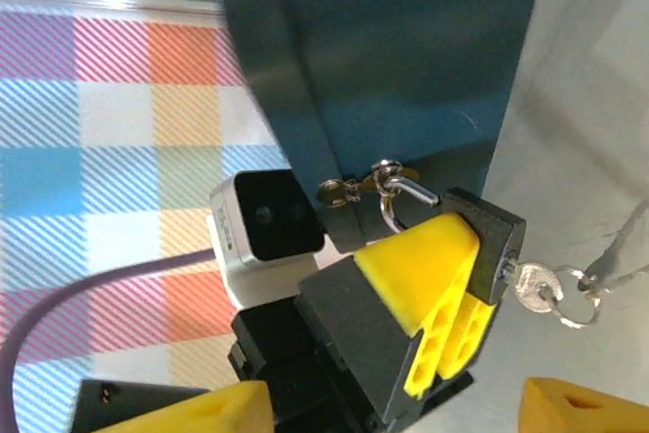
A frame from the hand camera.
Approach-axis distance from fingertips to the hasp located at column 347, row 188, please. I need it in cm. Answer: 10.6 centimetres or so.
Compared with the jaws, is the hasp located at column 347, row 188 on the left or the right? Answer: Left.
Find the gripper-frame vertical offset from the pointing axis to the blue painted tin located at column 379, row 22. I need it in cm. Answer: Go 6.1 centimetres up.
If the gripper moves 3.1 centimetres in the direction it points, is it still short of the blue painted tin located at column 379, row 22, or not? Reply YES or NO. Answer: YES.
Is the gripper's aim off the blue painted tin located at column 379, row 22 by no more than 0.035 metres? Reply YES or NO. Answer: NO.
